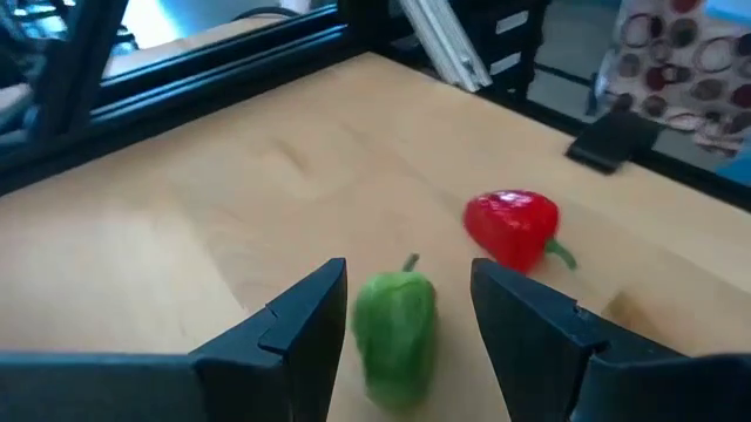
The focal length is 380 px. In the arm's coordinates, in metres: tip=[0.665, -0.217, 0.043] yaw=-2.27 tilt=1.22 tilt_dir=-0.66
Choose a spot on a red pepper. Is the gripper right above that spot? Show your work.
Red pepper: at (514, 226)
Spot straight below the gripper: (413, 281)
Error right in the image ≈ 0.036 m
Error up in the image ≈ 0.025 m
Image right, in the arm's axes = (cos(yaw), sin(yaw)) = (cos(-2.27), sin(-2.27)) = (-0.644, -0.765)
Image up, in the arm's axes = (-sin(yaw), cos(yaw)) = (0.765, -0.644)
Move = error right * image right + error up * image up = 0.036 * (-0.644, -0.765) + 0.025 * (0.765, -0.644) = (-0.004, -0.044) m
Target = tip + move = (0.665, -0.217) + (-0.004, -0.044) = (0.661, -0.261) m
Length of the move = sqrt((-0.004)^2 + (-0.044)^2) = 0.044 m
Lined up (within 0.02 m)? 0.044 >= 0.02, so no
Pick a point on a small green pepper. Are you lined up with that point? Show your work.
Small green pepper: at (394, 325)
Spot straight below the gripper: (413, 281)
Error right in the image ≈ -0.006 m
Error up in the image ≈ -0.015 m
Image right, in the arm's axes = (cos(yaw), sin(yaw)) = (cos(-2.27), sin(-2.27)) = (-0.644, -0.765)
Image up, in the arm's axes = (-sin(yaw), cos(yaw)) = (0.765, -0.644)
Move = error right * image right + error up * image up = -0.006 * (-0.644, -0.765) + (-0.015) * (0.765, -0.644) = (-0.008, 0.014) m
Target = tip + move = (0.665, -0.217) + (-0.008, 0.014) = (0.657, -0.203) m
Length of the move = sqrt((-0.008)^2 + 0.014^2) = 0.016 m
Lined up (within 0.02 m)? 0.016 < 0.02, so yes
